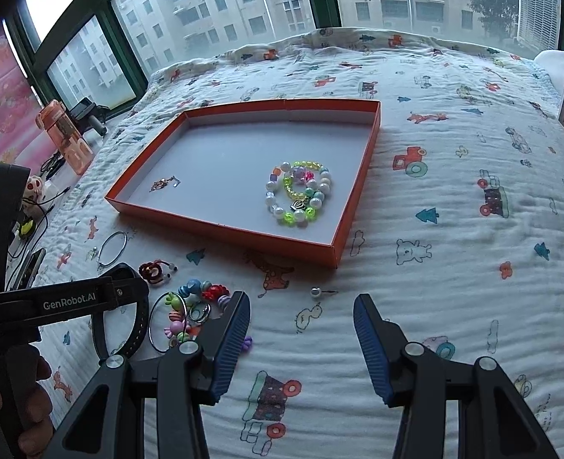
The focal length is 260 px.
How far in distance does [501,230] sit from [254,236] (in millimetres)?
194

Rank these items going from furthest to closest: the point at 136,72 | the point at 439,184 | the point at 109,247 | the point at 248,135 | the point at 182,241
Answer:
the point at 136,72 > the point at 248,135 > the point at 109,247 > the point at 182,241 > the point at 439,184

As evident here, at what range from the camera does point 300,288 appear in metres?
0.176

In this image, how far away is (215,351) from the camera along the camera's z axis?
2.99 inches

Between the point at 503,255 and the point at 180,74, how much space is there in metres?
0.770

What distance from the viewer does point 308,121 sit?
301mm

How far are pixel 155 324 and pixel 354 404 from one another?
0.534 feet

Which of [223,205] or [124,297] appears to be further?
[223,205]

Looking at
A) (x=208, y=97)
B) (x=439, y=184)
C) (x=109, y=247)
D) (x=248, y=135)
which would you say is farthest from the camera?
(x=208, y=97)

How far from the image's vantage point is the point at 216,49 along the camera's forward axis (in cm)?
56.4

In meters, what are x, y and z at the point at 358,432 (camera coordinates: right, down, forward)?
(0.041, 0.114, 0.108)

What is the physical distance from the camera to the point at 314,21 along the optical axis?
446mm

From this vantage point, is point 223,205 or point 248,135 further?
point 248,135

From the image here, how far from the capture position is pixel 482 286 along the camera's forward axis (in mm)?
134

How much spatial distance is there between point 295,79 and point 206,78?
0.266m

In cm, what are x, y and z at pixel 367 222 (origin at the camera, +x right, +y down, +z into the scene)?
(6.6, -0.5, 19.3)

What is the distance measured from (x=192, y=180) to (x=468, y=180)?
0.293 metres

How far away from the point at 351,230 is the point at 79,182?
597 millimetres

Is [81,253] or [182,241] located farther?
[81,253]

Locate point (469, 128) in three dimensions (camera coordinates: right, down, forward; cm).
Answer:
(21.9, -12.1, 22.8)

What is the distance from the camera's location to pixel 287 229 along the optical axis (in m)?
0.209

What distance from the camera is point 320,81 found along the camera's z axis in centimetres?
37.2

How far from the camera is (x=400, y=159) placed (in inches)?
8.89
